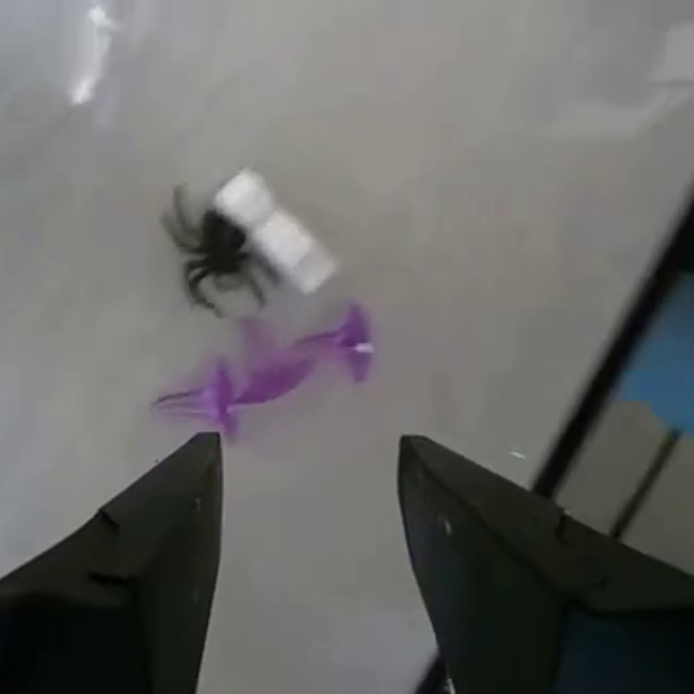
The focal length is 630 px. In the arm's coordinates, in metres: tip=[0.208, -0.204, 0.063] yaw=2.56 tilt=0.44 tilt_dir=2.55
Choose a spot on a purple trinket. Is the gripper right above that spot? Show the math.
Purple trinket: pixel (266, 374)
Where the gripper would land: (186, 346)
Offset right in the image ≈ 0.023 m
Offset up in the image ≈ -0.012 m
Image right, in the arm's axes = (cos(yaw), sin(yaw)) = (cos(2.56), sin(2.56)) = (-0.836, 0.549)
Image up, in the arm's axes = (-sin(yaw), cos(yaw)) = (-0.549, -0.836)
Move = offset right × image right + offset up × image up = 0.023 × (-0.836, 0.549) + (-0.012) × (-0.549, -0.836) = (-0.013, 0.023) m
Goal = tip + move = (0.208, -0.204) + (-0.013, 0.023) = (0.195, -0.181) m
Distance to move = √((-0.013)² + 0.023²) = 0.026 m
Lined up (within 0.02 m)? 0.026 ≥ 0.02, so no
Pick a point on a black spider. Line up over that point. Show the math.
Black spider: pixel (213, 251)
Where the gripper would land: (186, 346)
Offset right in the image ≈ 0.007 m
Offset up in the image ≈ 0.025 m
Image right, in the arm's axes = (cos(yaw), sin(yaw)) = (cos(2.56), sin(2.56)) = (-0.836, 0.549)
Image up, in the arm's axes = (-sin(yaw), cos(yaw)) = (-0.549, -0.836)
Move = offset right × image right + offset up × image up = 0.007 × (-0.836, 0.549) + 0.025 × (-0.549, -0.836) = (-0.020, -0.017) m
Goal = tip + move = (0.208, -0.204) + (-0.020, -0.017) = (0.188, -0.221) m
Distance to move = √((-0.020)² + (-0.017)²) = 0.026 m
Lined up before moving (within 0.02 m)? 0.026 ≥ 0.02, so no
